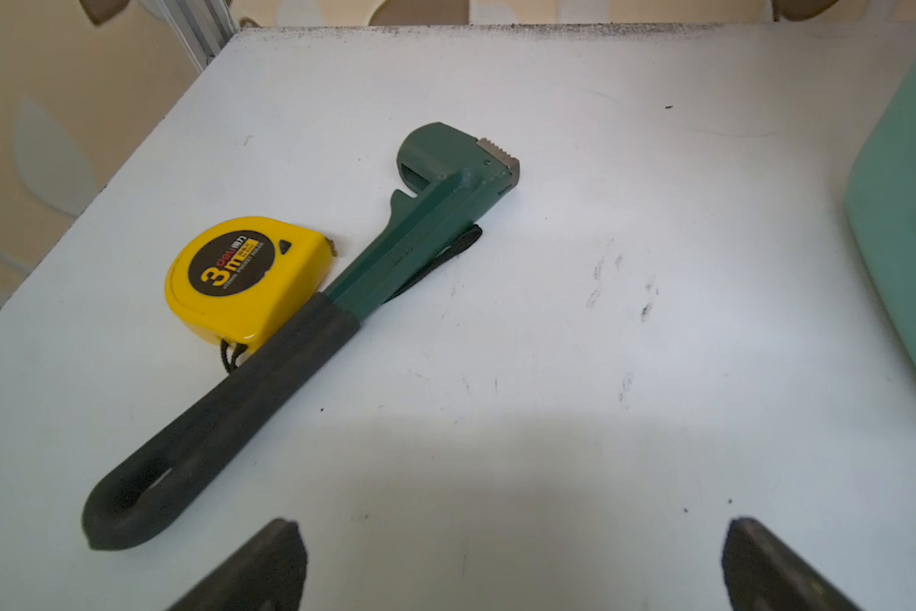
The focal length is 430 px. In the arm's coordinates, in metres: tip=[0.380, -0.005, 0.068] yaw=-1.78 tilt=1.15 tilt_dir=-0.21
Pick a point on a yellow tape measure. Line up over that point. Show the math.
Yellow tape measure: pixel (253, 268)
Spot straight below the gripper: (514, 580)
Offset right in the image ≈ -0.113 m
Offset up in the image ≈ 0.106 m
Image right, in the arm's axes = (cos(yaw), sin(yaw)) = (cos(-1.78), sin(-1.78)) = (-0.208, -0.978)
Image up, in the arm's axes = (-sin(yaw), cos(yaw)) = (0.978, -0.208)
Move = offset right × image right + offset up × image up = -0.113 × (-0.208, -0.978) + 0.106 × (0.978, -0.208) = (0.127, 0.088) m
Target = tip + move = (0.380, -0.005) + (0.127, 0.088) = (0.507, 0.083) m
Length of the move = √(0.127² + 0.088²) = 0.155 m
Lined up before the move (within 0.02 m)? 0.155 ≥ 0.02, so no
